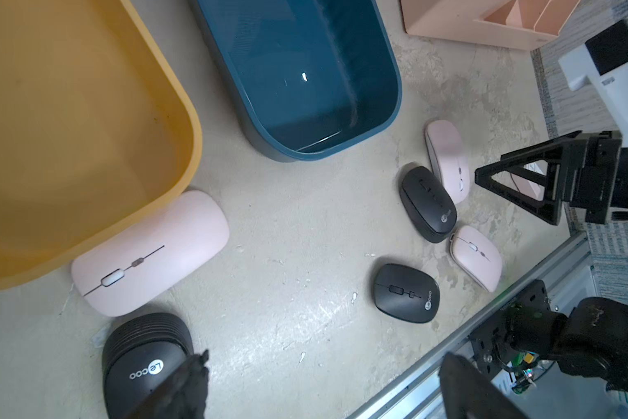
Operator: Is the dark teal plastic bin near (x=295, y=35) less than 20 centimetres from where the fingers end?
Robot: No.
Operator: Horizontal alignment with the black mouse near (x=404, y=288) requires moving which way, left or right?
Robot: It's right for the black mouse near (x=404, y=288).
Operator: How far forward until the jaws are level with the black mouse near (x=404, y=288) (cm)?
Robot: 18.6 centimetres in the pointing direction.
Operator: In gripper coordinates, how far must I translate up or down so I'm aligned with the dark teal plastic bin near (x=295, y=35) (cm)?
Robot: Move 11.3 centimetres up.
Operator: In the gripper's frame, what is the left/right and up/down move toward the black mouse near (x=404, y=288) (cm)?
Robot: Go 8.4 centimetres right and 12.9 centimetres down.
